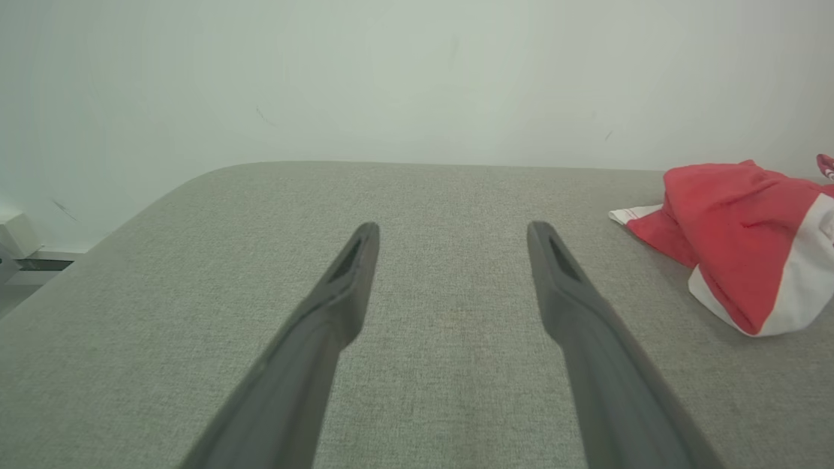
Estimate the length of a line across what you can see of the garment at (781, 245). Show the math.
Physical size ~ 12.7 cm
Edge pixels: (696, 164), (833, 294)
Size in pixels = sqrt((833 - 696)**2 + (294 - 164)**2) = 189 px
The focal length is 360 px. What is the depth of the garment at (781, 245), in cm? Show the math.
Depth = focal length * physical size / size in pixels = 360 * 12.7 / 189 = 24.2 cm
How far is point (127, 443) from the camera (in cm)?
17.6
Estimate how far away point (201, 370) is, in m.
0.209
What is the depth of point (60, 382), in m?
0.202
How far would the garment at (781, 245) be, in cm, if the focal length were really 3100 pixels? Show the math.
Depth = focal length * physical size / size in pixels = 3100 * 12.7 / 189 = 208.3 cm
